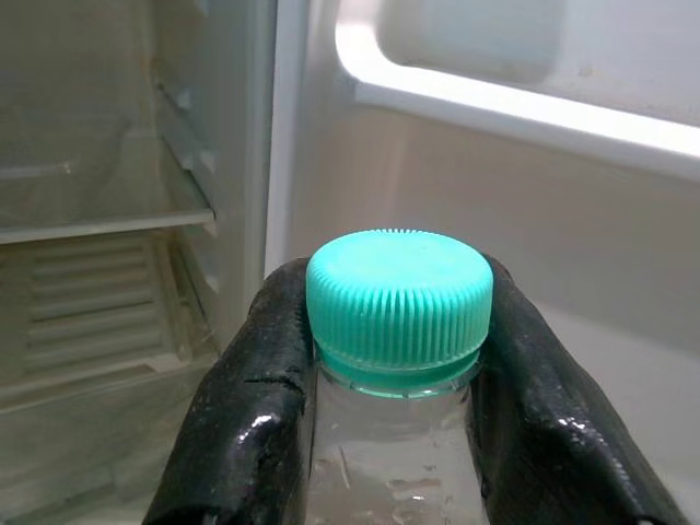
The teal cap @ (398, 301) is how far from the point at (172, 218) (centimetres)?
Approx. 35.4 centimetres.

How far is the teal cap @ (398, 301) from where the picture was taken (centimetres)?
Approx. 6.1 centimetres.

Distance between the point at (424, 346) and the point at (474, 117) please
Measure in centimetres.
Approx. 8.9 centimetres.

